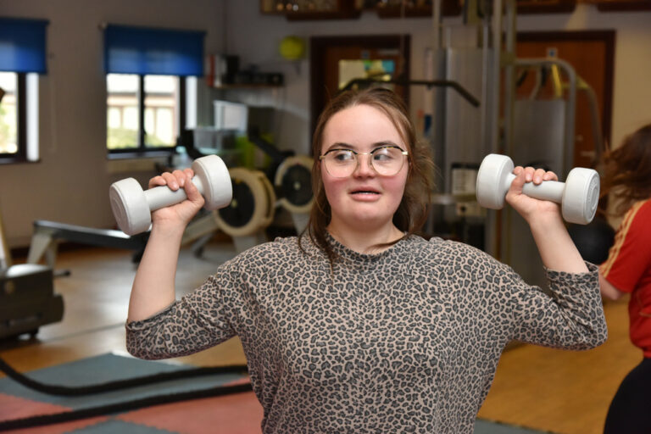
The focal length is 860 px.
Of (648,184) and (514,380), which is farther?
(514,380)

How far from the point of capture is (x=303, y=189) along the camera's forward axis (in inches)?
295

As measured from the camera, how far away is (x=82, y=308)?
5.80 metres

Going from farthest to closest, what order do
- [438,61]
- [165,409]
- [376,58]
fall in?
[376,58], [438,61], [165,409]

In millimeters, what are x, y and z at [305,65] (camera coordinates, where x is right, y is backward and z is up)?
(-216, -9281, 1638)

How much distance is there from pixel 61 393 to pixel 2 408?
0.87ft

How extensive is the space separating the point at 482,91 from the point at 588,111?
3.29 meters

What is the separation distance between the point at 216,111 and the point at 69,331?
14.9 feet

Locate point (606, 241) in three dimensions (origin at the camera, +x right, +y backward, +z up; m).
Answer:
(0.89, -2.71, -0.08)

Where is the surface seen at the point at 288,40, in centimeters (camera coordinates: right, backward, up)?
(-39, -905, 187)

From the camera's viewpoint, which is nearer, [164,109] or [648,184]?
[648,184]

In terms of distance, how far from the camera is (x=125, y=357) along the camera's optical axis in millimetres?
4742

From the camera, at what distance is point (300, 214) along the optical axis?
7520 millimetres

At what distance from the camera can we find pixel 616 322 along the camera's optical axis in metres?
5.62

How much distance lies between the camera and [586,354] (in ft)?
16.1

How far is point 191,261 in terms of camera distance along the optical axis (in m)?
7.62

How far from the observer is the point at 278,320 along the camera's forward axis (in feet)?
4.57

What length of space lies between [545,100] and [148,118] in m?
4.80

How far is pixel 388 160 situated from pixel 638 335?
40.9 inches

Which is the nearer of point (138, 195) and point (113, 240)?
point (138, 195)

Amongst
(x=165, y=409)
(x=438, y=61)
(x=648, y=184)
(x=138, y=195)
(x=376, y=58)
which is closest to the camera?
(x=138, y=195)

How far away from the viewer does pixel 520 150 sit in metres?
5.71

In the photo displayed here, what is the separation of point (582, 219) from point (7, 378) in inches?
146
